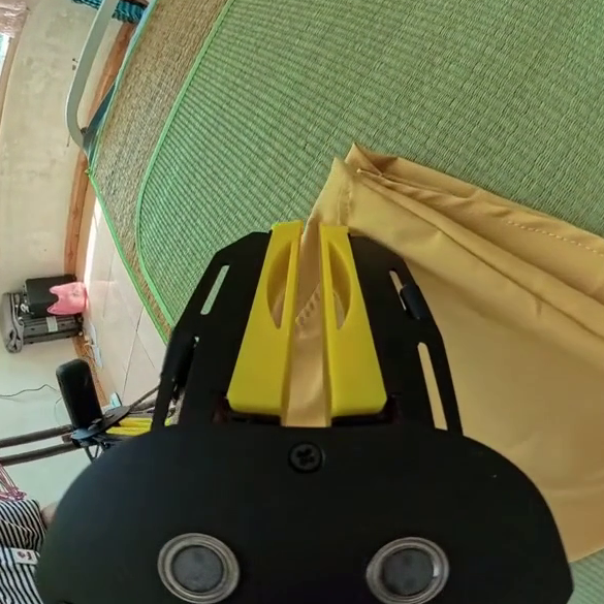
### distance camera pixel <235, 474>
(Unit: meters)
Around 0.050 meters.

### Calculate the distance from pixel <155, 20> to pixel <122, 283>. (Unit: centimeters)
They're about 194.2 centimeters apart.

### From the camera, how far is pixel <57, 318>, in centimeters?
I'd estimate 264.4 centimeters.

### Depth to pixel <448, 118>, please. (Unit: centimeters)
Somewhere near 13.6 centimeters.

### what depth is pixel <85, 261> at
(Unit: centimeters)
Roughly 254.7 centimeters from the viewpoint.

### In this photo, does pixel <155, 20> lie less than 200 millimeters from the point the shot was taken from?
nope

